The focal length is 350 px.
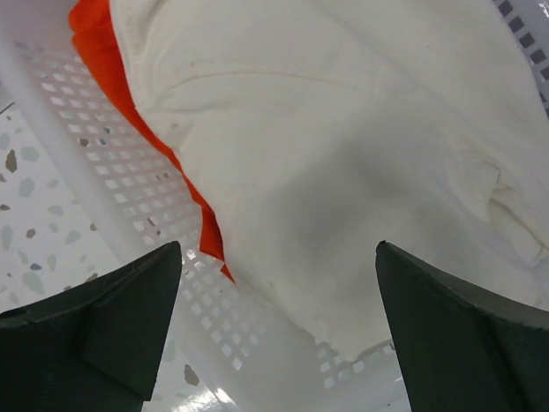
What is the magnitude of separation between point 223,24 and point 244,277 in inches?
6.14

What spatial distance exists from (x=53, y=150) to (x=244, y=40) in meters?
0.13

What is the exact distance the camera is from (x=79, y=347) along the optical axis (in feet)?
0.25

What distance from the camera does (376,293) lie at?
7.98 inches

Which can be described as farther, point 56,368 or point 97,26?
point 97,26

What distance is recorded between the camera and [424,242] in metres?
0.19

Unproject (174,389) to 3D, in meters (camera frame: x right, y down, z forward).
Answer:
(-0.091, 0.167, 0.313)

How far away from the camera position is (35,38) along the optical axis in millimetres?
220

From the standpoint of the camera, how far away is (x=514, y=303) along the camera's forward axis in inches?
3.33

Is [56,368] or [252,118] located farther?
[252,118]

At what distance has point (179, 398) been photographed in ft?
1.03

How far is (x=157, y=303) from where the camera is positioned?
0.12 meters

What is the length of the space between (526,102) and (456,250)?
92 millimetres

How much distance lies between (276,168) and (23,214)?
0.869 ft

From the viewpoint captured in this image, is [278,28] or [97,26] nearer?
[278,28]

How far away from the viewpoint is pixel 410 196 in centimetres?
18.9

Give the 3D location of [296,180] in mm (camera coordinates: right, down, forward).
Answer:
(13, -15, 203)

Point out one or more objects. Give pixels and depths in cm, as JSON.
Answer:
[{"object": "cream shirt", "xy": [344, 143], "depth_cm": 19.2}, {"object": "white basket", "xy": [98, 161], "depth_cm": 21.2}]
